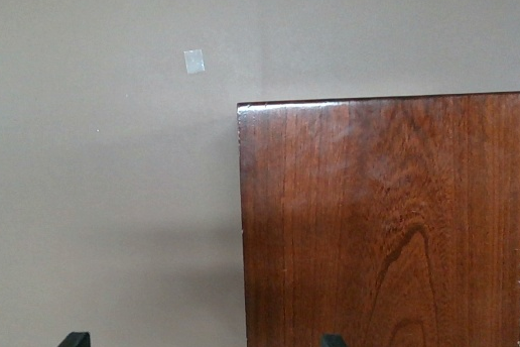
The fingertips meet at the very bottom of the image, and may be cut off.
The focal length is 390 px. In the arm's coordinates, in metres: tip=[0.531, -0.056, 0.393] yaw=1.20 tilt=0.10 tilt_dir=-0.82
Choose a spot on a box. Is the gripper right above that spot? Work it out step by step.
Box: pixel (384, 262)
Spot straight below the gripper: (235, 190)
Error right in the picture: about 0.140 m
Error up in the picture: about -0.034 m
Picture right, in the arm's axes = (cos(yaw), sin(yaw)) = (cos(1.20), sin(1.20)) = (0.362, 0.932)
Picture up, in the arm's axes = (-sin(yaw), cos(yaw)) = (-0.932, 0.362)
Move = error right * picture right + error up * picture up = 0.140 * (0.362, 0.932) + (-0.034) * (-0.932, 0.362) = (0.082, 0.118) m
New position = tip + move = (0.531, -0.056) + (0.082, 0.118) = (0.613, 0.062) m
Length of the move = sqrt(0.082^2 + 0.118^2) = 0.144 m
Lined up (within 0.02 m)? 0.144 >= 0.02, so no
